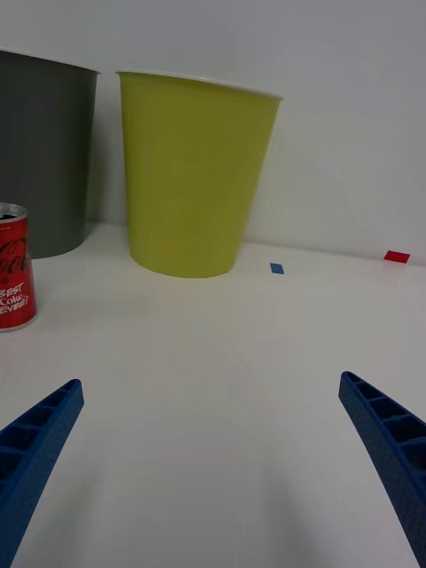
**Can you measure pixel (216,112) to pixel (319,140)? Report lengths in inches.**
9.9

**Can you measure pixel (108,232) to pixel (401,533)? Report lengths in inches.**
20.3

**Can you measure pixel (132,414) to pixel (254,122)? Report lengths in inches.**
12.6

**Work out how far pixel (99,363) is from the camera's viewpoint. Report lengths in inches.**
11.5

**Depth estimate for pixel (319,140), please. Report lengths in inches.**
21.4

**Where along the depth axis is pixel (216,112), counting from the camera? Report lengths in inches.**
14.1

